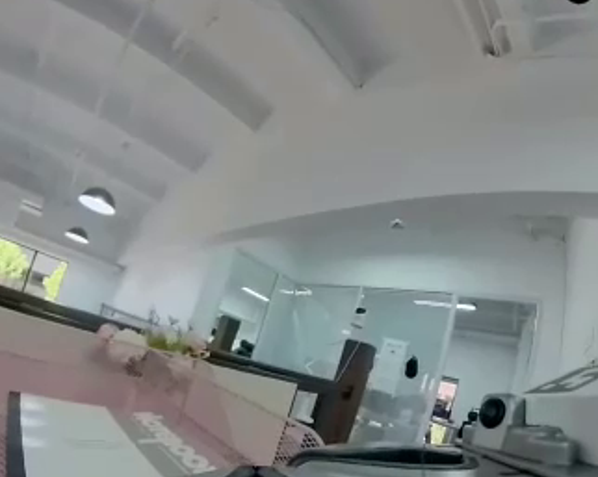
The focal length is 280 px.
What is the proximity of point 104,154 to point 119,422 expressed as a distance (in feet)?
16.748

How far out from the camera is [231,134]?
3.676m

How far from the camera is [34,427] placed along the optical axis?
100 mm

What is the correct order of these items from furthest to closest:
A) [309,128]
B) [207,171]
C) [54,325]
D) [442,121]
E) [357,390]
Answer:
[207,171], [309,128], [442,121], [357,390], [54,325]

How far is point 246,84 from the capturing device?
3029 millimetres

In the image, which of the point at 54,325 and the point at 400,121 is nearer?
the point at 54,325

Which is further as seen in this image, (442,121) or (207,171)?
(207,171)

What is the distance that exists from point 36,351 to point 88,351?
0.105 m

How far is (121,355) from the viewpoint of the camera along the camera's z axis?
0.374 meters

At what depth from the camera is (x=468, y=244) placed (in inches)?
116.03

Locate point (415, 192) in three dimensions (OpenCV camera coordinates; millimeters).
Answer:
(748, -321, 1865)

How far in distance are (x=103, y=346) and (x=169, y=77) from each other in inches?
136.69

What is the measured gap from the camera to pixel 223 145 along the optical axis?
383.8 centimetres

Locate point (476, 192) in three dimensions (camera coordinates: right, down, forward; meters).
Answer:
(1.037, -0.318, 1.620)

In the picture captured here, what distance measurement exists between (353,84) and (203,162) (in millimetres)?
2448

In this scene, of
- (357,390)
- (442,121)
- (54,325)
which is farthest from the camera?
(442,121)

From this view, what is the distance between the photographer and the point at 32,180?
4.194 metres

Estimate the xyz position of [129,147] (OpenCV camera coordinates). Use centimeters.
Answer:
(-248.0, -152.1, 392.6)

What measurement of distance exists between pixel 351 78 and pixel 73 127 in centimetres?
385.6

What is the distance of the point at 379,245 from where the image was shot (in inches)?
136.45

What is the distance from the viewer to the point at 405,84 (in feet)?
7.466

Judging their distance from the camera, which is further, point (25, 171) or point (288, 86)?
point (25, 171)

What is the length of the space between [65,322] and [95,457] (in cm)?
46.3
